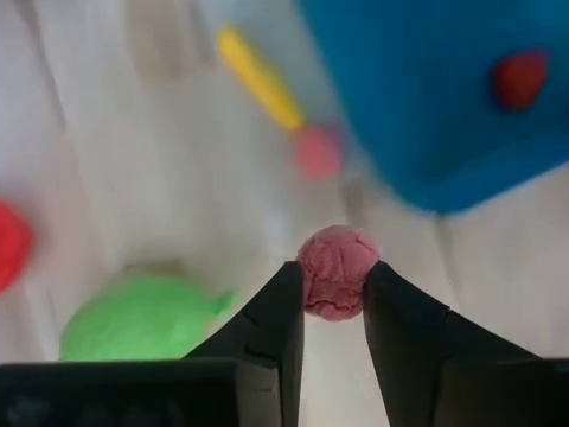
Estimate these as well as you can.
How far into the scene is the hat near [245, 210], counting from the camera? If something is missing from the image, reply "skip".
skip
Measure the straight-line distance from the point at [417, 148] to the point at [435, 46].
roughly 5.3 cm
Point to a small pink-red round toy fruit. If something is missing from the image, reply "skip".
[337, 273]
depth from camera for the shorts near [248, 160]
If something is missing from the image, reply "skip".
skip
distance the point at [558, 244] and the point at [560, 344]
roughly 5.3 cm
